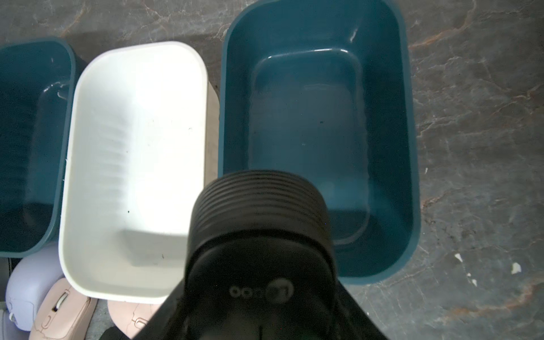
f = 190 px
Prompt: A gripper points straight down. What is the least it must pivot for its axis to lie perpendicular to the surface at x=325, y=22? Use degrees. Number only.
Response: 82

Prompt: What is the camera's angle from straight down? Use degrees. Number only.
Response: 9

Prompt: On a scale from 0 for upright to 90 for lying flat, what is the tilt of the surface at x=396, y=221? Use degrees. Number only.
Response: 5

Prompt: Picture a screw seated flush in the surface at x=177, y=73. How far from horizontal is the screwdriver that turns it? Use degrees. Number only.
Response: 13

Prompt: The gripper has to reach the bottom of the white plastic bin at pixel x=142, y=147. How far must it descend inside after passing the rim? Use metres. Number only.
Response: 0.061

